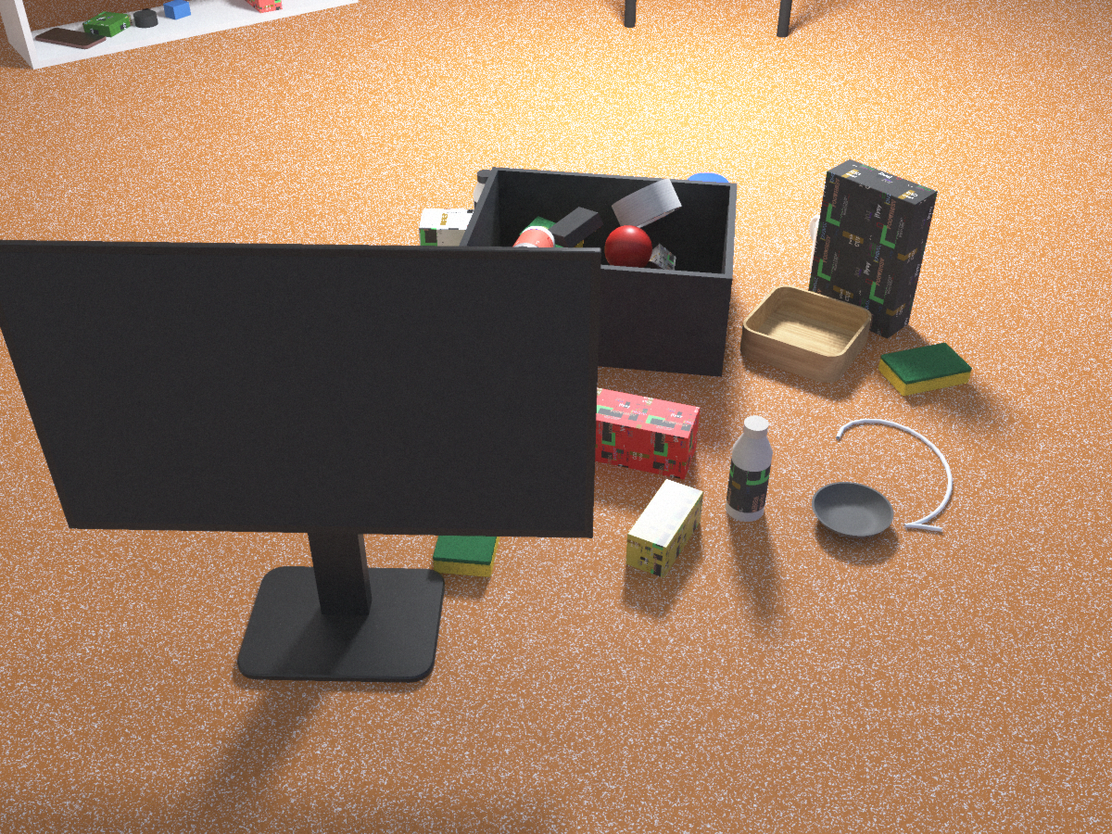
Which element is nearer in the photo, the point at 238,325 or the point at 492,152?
the point at 238,325

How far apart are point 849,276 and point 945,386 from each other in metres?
0.235

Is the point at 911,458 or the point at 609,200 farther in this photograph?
the point at 609,200

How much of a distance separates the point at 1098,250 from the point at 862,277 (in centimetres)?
54.0

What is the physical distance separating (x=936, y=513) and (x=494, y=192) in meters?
0.863

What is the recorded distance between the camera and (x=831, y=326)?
1.852m

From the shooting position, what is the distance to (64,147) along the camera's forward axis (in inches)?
93.46

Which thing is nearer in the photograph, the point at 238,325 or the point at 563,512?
the point at 238,325

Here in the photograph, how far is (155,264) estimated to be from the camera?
41.82 inches

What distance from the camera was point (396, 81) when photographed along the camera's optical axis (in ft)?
8.719

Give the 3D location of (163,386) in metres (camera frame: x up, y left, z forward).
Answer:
(0.030, 0.385, 1.147)

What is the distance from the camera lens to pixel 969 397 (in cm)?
171.0

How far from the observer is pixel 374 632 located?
52.53 inches

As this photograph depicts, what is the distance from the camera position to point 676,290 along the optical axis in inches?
65.72

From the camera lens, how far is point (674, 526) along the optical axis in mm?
1415

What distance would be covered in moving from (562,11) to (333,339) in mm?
2170

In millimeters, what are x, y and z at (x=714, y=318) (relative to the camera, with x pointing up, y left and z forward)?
(142, -229, 1688)
